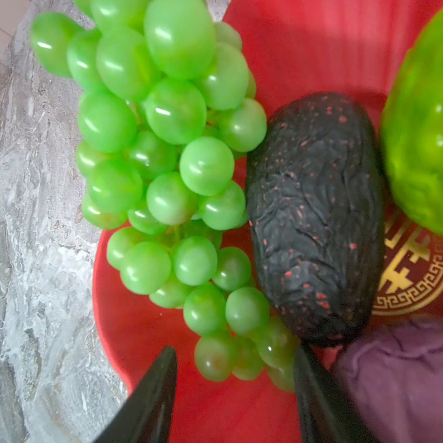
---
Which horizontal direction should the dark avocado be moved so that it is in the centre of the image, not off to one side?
left
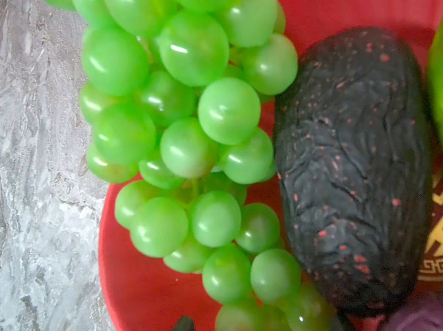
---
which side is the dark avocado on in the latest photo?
right
